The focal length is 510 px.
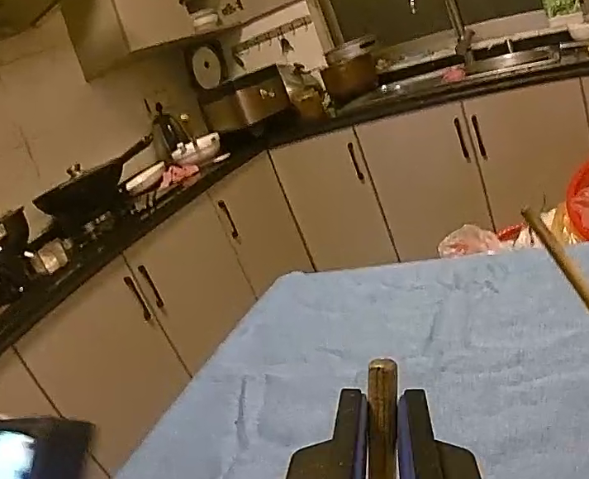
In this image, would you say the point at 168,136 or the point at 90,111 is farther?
the point at 168,136

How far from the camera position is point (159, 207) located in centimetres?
140.1

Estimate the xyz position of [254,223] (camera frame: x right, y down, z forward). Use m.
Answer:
(-0.138, -0.053, 1.726)

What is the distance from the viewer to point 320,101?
1787mm

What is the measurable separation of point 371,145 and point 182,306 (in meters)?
0.784

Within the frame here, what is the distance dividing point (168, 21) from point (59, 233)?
914 millimetres

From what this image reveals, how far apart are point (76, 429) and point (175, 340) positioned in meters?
1.207

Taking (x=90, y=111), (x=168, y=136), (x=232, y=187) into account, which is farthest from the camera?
(x=168, y=136)

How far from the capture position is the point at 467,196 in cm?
156.1

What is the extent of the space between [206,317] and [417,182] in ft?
2.605

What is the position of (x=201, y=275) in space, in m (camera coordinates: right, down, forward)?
(-0.276, 0.105, 1.492)

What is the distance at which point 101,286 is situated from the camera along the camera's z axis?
3.915 feet

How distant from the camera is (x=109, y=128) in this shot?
1.899 metres

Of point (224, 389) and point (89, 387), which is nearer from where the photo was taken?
point (224, 389)

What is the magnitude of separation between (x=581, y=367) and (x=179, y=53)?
7.243 feet

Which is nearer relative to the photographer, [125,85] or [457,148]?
[457,148]

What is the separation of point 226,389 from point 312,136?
128.5 centimetres

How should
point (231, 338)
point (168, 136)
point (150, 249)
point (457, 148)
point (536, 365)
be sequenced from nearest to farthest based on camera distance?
point (536, 365) < point (231, 338) < point (150, 249) < point (457, 148) < point (168, 136)

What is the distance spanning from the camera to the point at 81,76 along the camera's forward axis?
5.893 feet

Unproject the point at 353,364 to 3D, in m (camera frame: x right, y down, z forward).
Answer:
(0.060, 0.128, 0.507)

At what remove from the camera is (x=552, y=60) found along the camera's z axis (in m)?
1.303

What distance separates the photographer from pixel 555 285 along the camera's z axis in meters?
0.484

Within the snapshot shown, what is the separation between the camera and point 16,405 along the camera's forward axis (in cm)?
94.7
